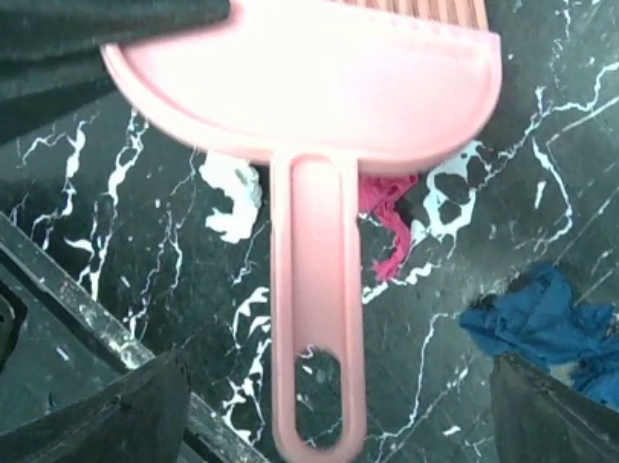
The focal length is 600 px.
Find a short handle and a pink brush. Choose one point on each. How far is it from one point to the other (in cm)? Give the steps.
Short handle: pixel (317, 292), depth ≈ 14.4 cm
Pink brush: pixel (327, 90), depth ≈ 16.3 cm
Offset in the image plane ≈ 5.5 cm
Depth offset = 16.3 - 14.4 = 1.9 cm
Distance = sqrt(offset in the image plane^2 + depth offset^2) = sqrt(5.5^2 + 1.9^2) = 5.8 cm
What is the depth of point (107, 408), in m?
0.103
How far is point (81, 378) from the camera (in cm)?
38.7
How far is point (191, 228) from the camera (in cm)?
31.8
